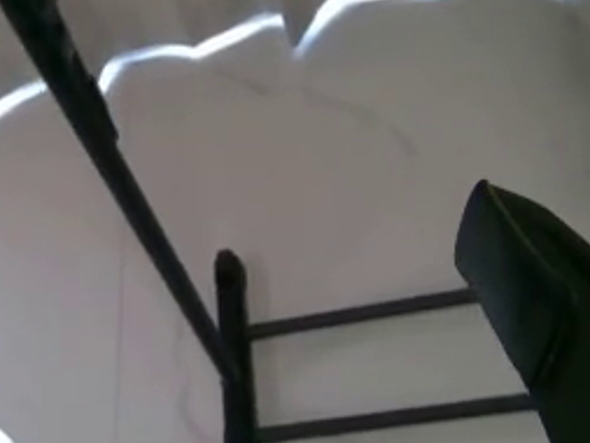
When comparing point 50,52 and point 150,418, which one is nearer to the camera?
point 50,52

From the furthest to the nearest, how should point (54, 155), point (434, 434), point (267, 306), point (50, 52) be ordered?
point (54, 155), point (267, 306), point (434, 434), point (50, 52)

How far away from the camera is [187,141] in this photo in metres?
1.250

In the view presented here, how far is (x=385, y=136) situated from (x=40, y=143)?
0.601m

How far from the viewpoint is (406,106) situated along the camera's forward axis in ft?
3.941

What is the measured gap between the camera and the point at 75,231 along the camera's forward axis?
117.2 cm

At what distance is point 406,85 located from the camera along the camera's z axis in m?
1.228

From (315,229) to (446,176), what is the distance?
0.620 feet

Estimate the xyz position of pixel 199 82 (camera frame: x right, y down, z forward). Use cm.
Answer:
(-16.9, -24.3, 132.7)

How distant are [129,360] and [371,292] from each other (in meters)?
0.332

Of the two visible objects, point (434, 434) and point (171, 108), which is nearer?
point (434, 434)

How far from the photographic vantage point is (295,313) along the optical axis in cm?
101.4

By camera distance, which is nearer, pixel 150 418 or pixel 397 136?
pixel 150 418

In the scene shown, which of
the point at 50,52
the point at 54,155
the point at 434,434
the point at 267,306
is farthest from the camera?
the point at 54,155

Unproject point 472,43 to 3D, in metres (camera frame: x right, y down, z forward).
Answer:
(0.260, -0.273, 1.255)

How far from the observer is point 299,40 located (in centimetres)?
133.2

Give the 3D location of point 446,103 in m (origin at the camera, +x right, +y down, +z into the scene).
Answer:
(0.211, -0.172, 1.189)

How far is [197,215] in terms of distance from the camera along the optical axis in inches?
45.23

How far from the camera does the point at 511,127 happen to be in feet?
3.740

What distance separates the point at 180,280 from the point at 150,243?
0.245 ft

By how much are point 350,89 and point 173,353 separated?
51.3cm

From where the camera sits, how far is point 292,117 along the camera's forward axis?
1.232 meters

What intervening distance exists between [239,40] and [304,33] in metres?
0.117
